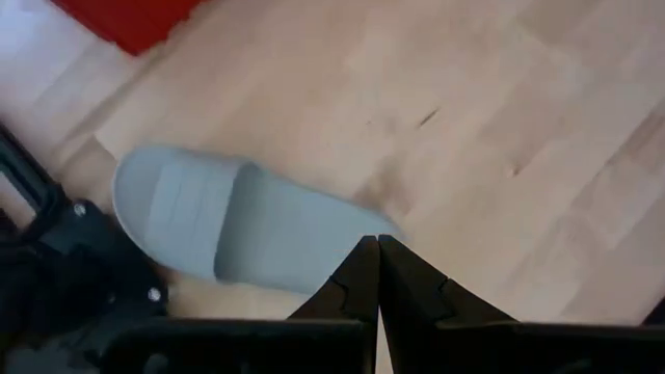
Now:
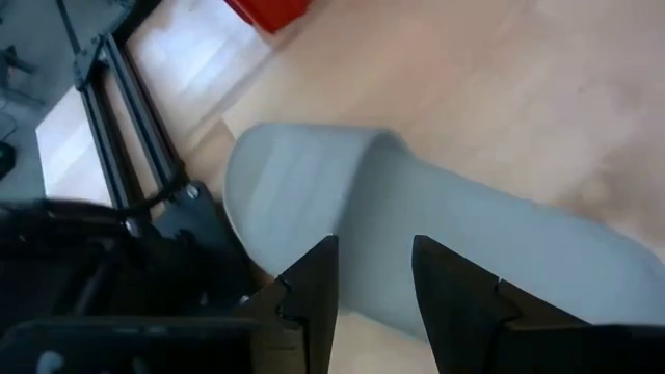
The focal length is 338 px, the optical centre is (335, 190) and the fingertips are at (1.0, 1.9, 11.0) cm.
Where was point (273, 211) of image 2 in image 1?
[171, 223]
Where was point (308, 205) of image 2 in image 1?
[199, 218]
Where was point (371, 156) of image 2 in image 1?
[242, 179]
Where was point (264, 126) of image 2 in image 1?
[144, 151]
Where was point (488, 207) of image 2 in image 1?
[316, 206]
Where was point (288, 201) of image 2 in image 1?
[182, 215]
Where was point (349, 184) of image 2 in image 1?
[228, 201]
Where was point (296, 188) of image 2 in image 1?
[187, 206]
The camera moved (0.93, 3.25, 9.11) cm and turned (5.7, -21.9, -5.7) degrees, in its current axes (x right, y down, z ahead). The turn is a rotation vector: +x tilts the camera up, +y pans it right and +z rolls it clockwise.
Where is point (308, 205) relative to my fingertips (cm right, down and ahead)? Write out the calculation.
In image 1: (199, 218)
Lens distortion: small
Without the rotation = (199, 218) rotated by (-5.7, 21.9, 5.7) degrees = (331, 243)
Disparity in y = 243 - 205 = 38 px
Pixels from centre = 243 - 190 = 53 px
Depth = (focal length * move down - pixels from centre * move ahead) / disparity = (338 * 3.25 - 53 * 9.11) / 38 = (1098.5 - 482.83) / 38 = 615.67 / 38 = 16.2 cm
Right of the camera = (x - centre x) * depth / focal length = (308 - 335) * 16.2 / 338 = -1.3 cm
Down from the camera = (y - centre y) * depth / focal length = (205 - 190) * 16.2 / 338 = 0.7 cm
Offset = (right, down, depth) - fingertips = (-1.3, 0.7, 16.2) - (1.0, 1.9, 11.0) = (-2.3, -1.2, 5.2) cm
Is that point where the fingertips would close? no
